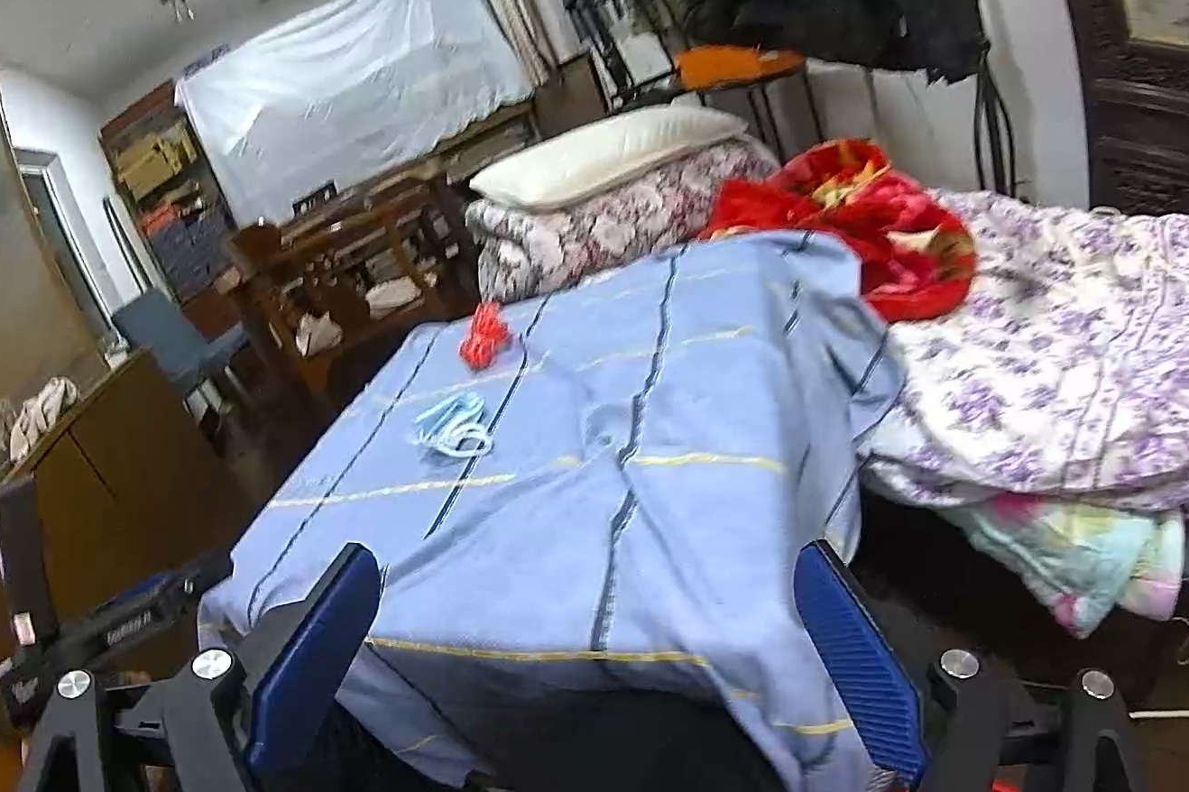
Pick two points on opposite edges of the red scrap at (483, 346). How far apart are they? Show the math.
True size: about 7.8 cm
Endpoints: (474, 370), (500, 307)
Apparent size = sqrt((500 - 474)^2 + (370 - 307)^2) = 68 px
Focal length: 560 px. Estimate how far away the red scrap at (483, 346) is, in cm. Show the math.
Depth = focal length * true size / apparent size = 560 * 7.8 / 68 = 64.2 cm
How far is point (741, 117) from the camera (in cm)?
175.0
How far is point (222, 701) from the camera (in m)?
0.064
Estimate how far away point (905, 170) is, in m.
1.298
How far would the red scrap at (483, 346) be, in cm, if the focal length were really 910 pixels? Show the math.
Depth = focal length * true size / apparent size = 910 * 7.8 / 68 = 104.4 cm
